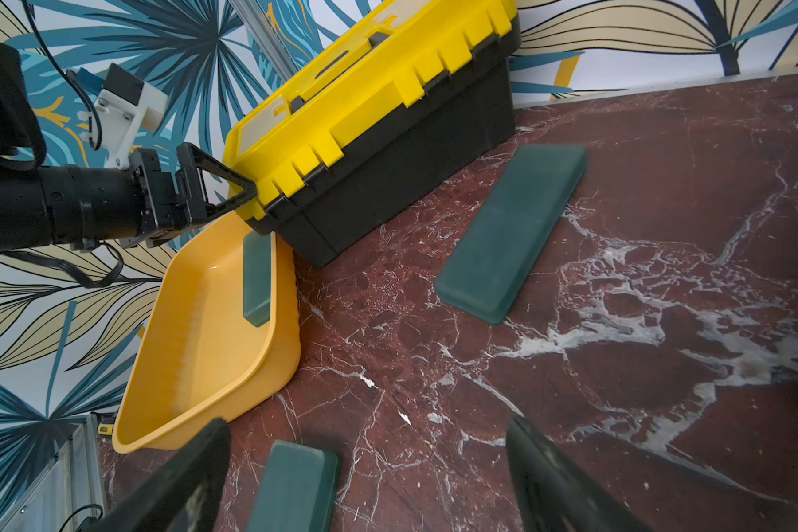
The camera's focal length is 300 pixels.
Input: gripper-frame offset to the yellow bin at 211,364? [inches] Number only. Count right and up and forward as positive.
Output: -9.1, -9.3, 10.6
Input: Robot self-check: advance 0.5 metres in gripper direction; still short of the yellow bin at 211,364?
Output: no
